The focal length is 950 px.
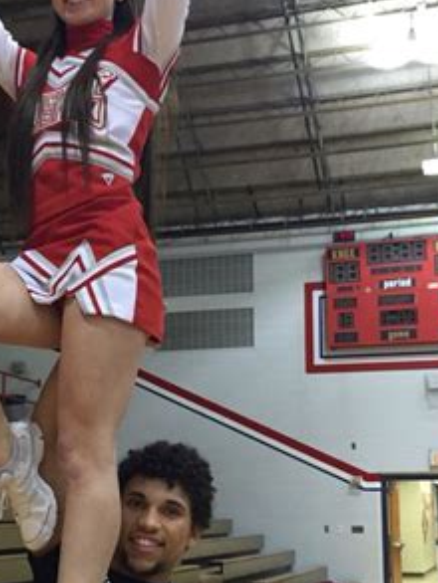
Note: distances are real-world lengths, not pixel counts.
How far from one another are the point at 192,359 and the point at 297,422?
5.45 ft

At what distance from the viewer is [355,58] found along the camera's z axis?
35.0ft

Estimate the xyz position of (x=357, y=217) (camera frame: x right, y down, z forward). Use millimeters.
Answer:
(1763, -932, 12498)

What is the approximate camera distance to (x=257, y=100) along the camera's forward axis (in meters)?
11.4

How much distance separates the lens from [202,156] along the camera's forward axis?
12171 millimetres

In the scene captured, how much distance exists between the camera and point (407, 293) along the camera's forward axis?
12181 mm

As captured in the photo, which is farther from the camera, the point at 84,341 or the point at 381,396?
the point at 381,396

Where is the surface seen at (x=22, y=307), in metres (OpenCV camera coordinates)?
(-0.24, 0.02, 1.17)

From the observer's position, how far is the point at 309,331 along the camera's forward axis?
12.6 m

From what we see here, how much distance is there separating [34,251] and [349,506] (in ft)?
37.3

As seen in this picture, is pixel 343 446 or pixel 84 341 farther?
pixel 343 446

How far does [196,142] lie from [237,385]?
127 inches

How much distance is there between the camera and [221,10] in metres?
10.2

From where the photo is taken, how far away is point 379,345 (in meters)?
12.1

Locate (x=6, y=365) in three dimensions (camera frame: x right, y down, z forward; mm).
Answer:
(-2909, 1009, 12817)

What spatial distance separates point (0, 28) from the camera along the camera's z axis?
1455 mm

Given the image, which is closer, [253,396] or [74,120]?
[74,120]

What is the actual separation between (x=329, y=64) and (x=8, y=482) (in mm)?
10147

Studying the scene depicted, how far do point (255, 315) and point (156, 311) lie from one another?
11.6m

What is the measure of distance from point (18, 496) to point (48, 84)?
579 mm

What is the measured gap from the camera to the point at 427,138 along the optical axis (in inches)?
462
